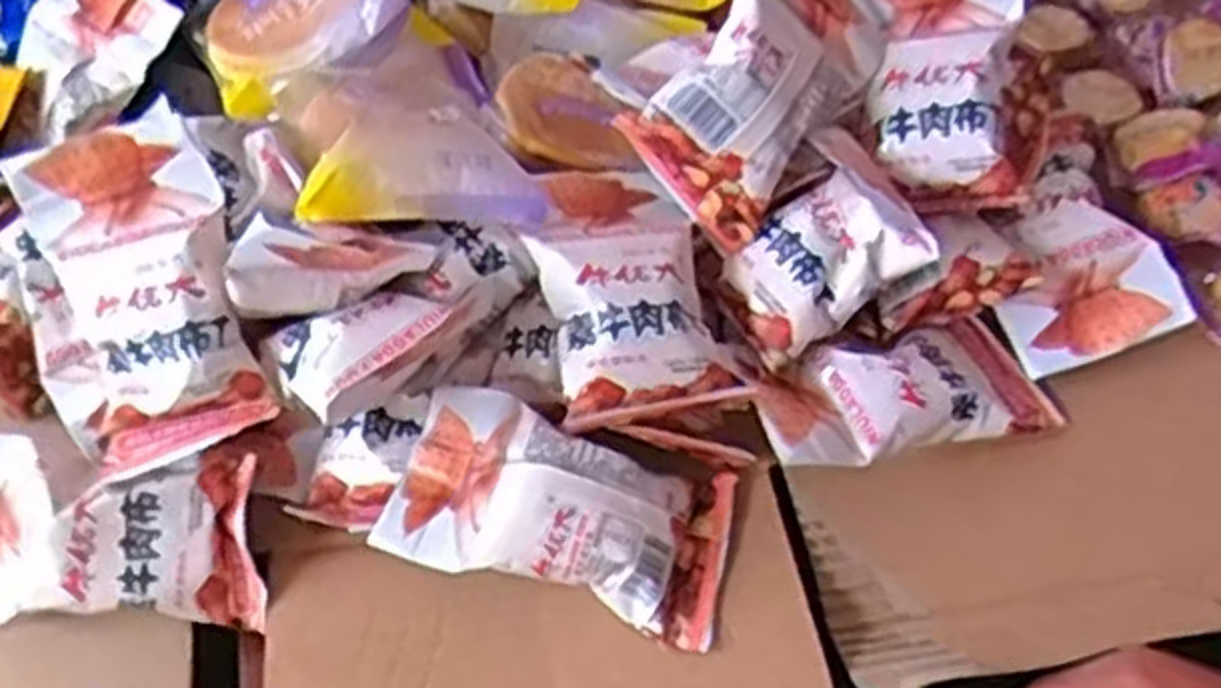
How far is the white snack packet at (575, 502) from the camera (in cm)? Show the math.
Edge pixels: (408, 460), (723, 561)
Physical size ≈ 13.6 cm
Size in the image = √((723 − 408)² + (561 − 460)²) = 331 px
Focal length ≈ 1190 px
Depth = focal length × physical size ÷ size in the image = 1190 × 13.6 ÷ 331 = 48.9 cm
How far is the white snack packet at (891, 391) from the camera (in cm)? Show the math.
Edge pixels: (768, 441), (1040, 385)
Physical size ≈ 11.8 cm
Size in the image = √((1040 − 768)² + (441 − 385)²) = 278 px
Depth = focal length × physical size ÷ size in the image = 1190 × 11.8 ÷ 278 = 50.5 cm
